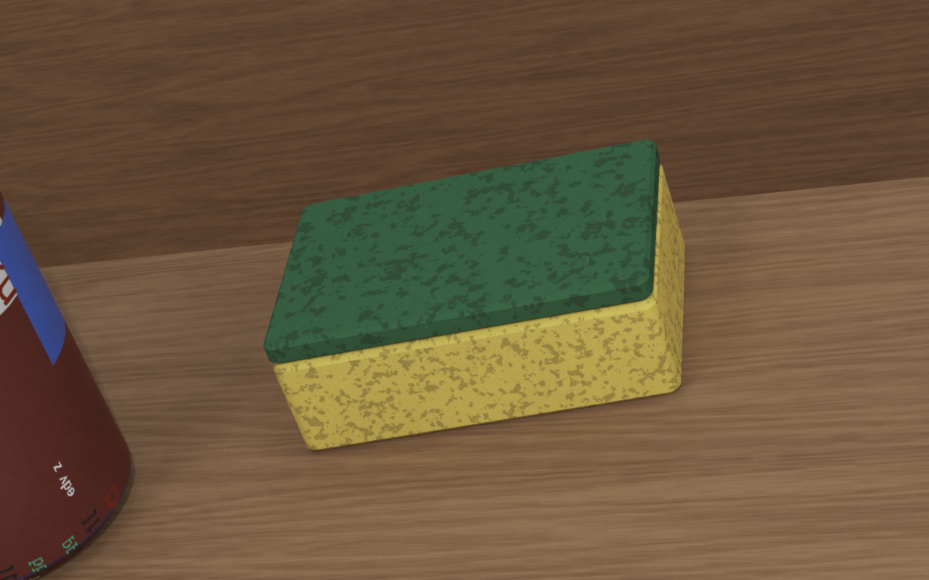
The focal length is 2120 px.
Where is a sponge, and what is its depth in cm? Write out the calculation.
Location: (482, 299)
Edges: (264, 340), (684, 261)
Size in the image = √((684 - 264)² + (340 - 261)²) = 427 px
Physical size ≈ 10.7 cm
Distance = focal length × physical size / size in the image = 2120 × 10.7 / 427 = 53.1 cm
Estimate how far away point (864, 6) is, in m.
0.803
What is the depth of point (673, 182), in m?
0.875
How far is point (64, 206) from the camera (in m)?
0.965
